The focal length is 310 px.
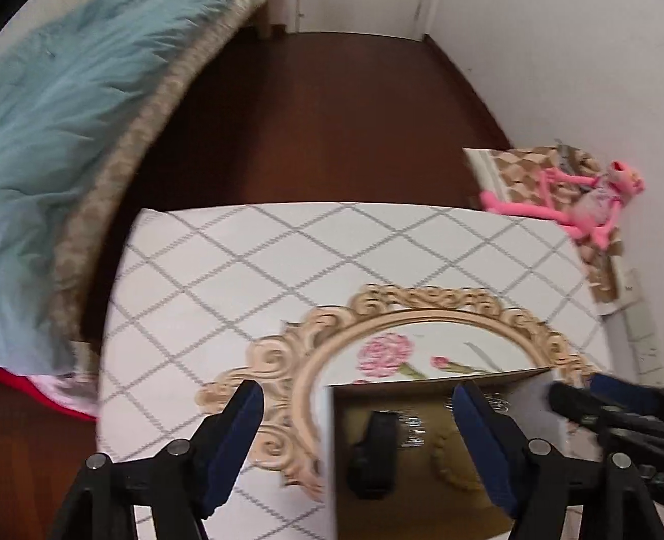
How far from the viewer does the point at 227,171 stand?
0.971 m

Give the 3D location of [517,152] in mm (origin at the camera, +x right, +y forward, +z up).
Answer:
(521, 737, 353)

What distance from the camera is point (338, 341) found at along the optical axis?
263mm

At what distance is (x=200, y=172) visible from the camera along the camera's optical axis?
0.965 metres

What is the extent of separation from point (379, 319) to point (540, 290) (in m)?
0.198

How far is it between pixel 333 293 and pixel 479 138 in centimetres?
124.5

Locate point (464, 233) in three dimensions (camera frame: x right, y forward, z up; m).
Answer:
(0.148, 0.328, 0.043)

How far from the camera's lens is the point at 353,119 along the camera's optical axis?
1.143 meters

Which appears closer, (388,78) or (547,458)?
(547,458)

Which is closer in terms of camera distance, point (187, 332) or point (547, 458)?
point (547, 458)

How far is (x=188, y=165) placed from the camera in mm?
984

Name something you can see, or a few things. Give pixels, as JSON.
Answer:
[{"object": "chain", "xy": [496, 402]}, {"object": "black band", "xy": [371, 455]}, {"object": "box", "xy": [331, 453]}]

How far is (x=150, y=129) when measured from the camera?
467 mm

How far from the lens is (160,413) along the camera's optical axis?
0.222 m

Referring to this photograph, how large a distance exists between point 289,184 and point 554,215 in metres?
0.767

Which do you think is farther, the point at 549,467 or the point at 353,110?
the point at 353,110

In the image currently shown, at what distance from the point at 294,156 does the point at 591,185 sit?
0.914m

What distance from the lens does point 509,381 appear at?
0.720 feet
